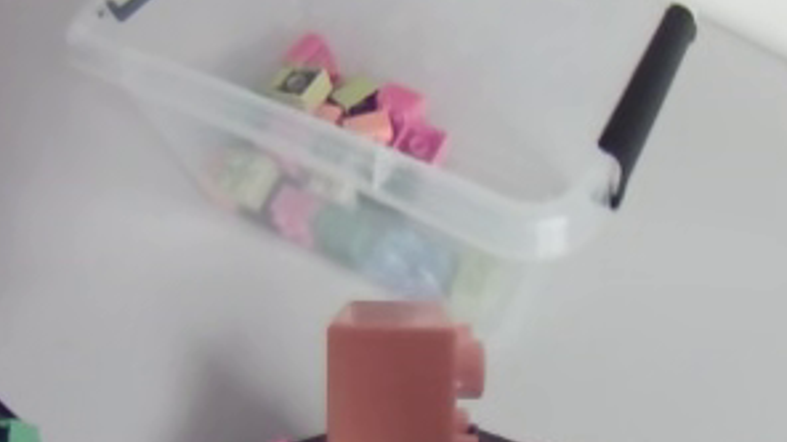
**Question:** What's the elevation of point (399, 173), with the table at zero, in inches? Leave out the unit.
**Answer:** 6.9

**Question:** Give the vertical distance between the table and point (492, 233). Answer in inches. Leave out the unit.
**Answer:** 6.7

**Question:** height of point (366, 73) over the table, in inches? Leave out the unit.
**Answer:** 1.4

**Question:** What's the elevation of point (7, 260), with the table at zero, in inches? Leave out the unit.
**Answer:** 0.0

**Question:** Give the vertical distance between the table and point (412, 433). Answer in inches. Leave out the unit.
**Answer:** 9.9

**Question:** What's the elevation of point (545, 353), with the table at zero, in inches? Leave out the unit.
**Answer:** 0.0

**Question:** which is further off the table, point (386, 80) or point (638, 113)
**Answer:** point (638, 113)

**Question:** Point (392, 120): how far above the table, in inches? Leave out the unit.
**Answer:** 1.0

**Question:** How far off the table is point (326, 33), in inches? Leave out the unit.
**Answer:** 2.4

